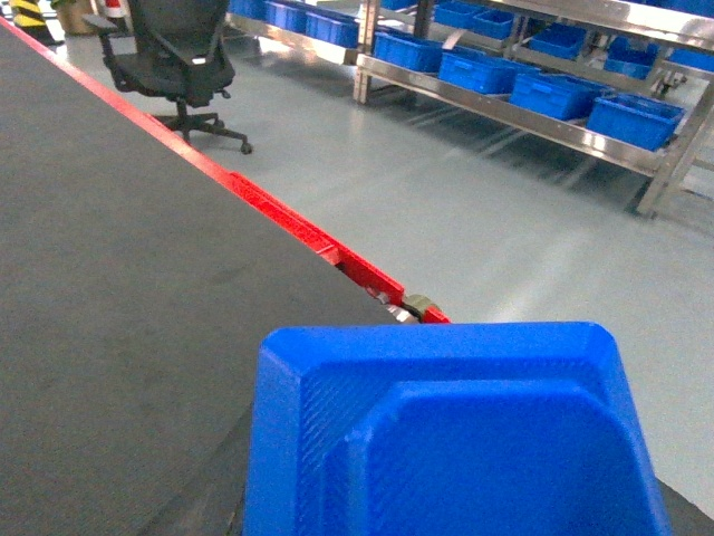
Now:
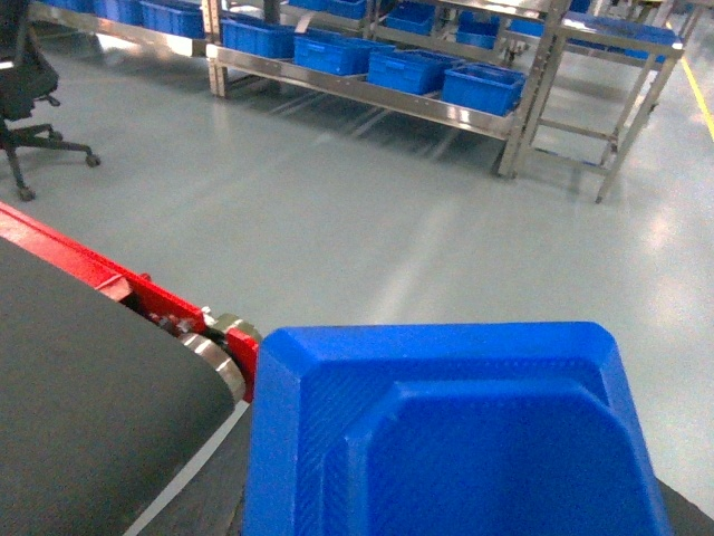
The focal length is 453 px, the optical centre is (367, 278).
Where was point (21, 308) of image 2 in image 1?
[263, 259]
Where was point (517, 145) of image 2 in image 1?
[663, 184]
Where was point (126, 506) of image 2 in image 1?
hidden
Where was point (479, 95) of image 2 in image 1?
[630, 127]
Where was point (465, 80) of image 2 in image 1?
[617, 110]
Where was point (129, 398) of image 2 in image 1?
hidden
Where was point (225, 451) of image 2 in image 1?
on the gripper
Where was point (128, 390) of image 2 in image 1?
hidden
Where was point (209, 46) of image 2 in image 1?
[359, 55]
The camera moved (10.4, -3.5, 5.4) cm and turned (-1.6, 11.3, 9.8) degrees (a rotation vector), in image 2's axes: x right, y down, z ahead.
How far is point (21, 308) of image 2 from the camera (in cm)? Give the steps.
In image 1: (263, 259)
Lens distortion: small
Without the rotation = (263, 259) rotated by (1.6, -11.3, -9.8) degrees = (160, 272)
Shift in x = 160 - 21 = 139 px
Pixels from centre = 160 - 367 = -207 px
Depth = (focal length * move right - pixels from centre * move ahead) / shift = (453 * 10.4 - (-207) * 5.4) / 139 = (4711.2 - (-1117.8)) / 139 = 5829 / 139 = 41.9 cm
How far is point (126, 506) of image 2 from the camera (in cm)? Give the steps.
In image 1: hidden, so can't triangulate
Depth ~ 32.5 cm
